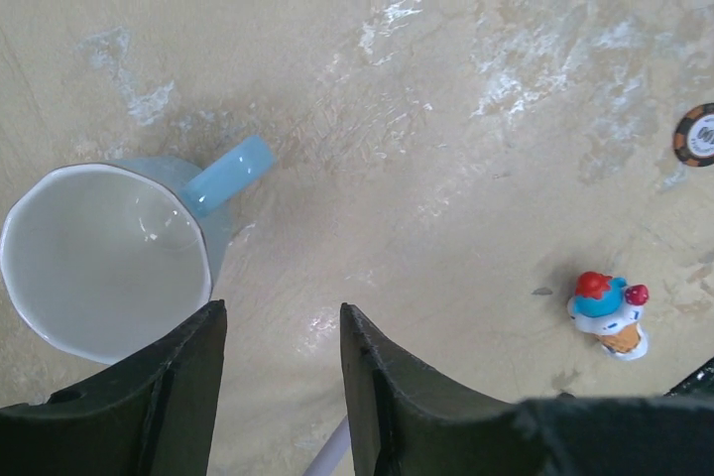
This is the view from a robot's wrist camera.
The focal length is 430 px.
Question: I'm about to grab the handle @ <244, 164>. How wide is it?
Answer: ~0.6 in.

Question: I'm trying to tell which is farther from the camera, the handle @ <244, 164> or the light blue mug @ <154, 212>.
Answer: The light blue mug.

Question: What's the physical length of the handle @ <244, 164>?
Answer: ~1.6 in.

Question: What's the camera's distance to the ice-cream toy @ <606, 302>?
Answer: ~10.4 in.

